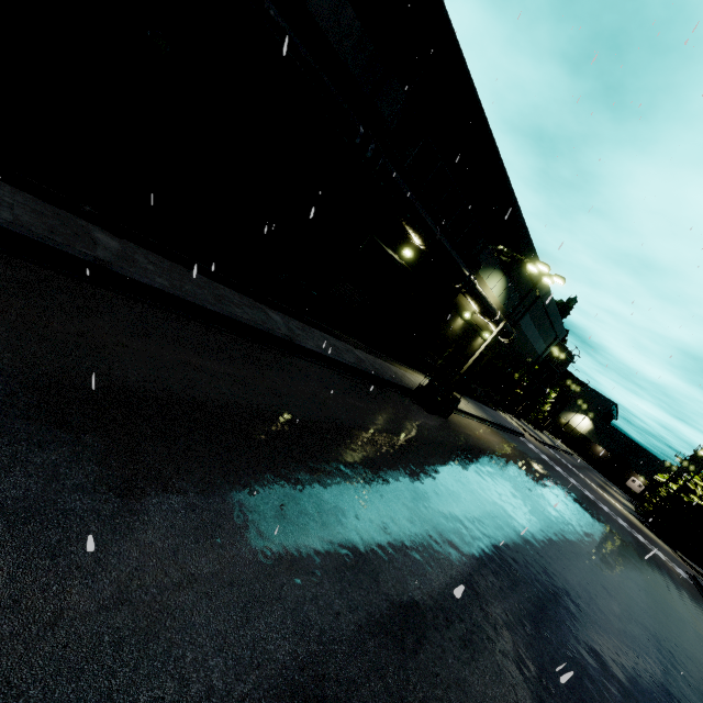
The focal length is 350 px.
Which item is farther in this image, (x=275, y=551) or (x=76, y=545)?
(x=275, y=551)

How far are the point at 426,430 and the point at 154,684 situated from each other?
1146cm

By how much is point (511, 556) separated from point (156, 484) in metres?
8.03

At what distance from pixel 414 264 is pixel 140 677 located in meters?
17.2

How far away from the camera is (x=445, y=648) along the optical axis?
14.4ft

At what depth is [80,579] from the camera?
8.61ft

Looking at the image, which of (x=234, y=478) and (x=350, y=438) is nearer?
(x=234, y=478)

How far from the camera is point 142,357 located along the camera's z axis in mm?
5473

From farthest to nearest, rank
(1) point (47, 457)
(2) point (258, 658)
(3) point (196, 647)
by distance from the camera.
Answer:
(1) point (47, 457), (2) point (258, 658), (3) point (196, 647)

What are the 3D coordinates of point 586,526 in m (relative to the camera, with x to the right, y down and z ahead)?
(11.40, 8.52, 17.09)

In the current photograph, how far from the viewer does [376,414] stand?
10.7 metres

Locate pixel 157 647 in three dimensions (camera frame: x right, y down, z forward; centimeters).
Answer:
(-142, 217, 258)

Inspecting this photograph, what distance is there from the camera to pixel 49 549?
266cm

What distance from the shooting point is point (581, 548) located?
12953 millimetres

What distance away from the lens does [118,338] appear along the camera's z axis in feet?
18.0

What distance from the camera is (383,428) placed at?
10.0 m

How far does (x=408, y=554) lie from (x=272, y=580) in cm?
273

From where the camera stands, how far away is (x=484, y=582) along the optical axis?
251 inches

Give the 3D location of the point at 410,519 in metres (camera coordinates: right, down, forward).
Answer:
(1.10, 3.15, 6.60)

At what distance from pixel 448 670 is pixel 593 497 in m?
34.8

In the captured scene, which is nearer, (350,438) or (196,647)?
(196,647)

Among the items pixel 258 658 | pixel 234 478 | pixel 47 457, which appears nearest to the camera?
pixel 258 658

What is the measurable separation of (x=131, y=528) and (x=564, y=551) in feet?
41.9
